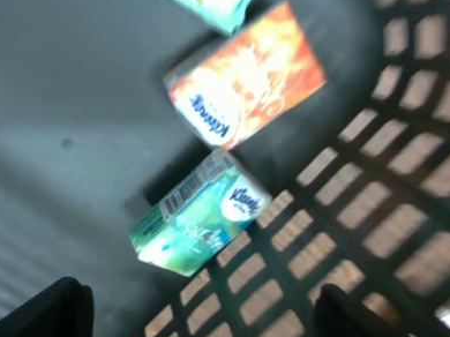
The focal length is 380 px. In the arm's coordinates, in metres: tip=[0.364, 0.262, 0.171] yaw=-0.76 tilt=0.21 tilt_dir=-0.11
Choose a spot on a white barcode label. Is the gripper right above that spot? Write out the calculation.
White barcode label: pixel (192, 185)
Where the gripper would land: (159, 141)
Offset right in the image ≈ 0.018 m
Offset up in the image ≈ -0.020 m
Image right, in the arm's axes = (cos(yaw), sin(yaw)) = (cos(-0.76), sin(-0.76)) = (0.725, -0.689)
Image up, in the arm's axes = (-sin(yaw), cos(yaw)) = (0.689, 0.725)
Move = offset right × image right + offset up × image up = 0.018 × (0.725, -0.689) + (-0.020) × (0.689, 0.725) = (-0.001, -0.027) m
New position = tip + move = (0.364, 0.262) + (-0.001, -0.027) = (0.363, 0.235) m
Length of the move = √((-0.001)² + (-0.027)²) = 0.027 m
Lined up (within 0.02 m)? 0.027 ≥ 0.02, so no
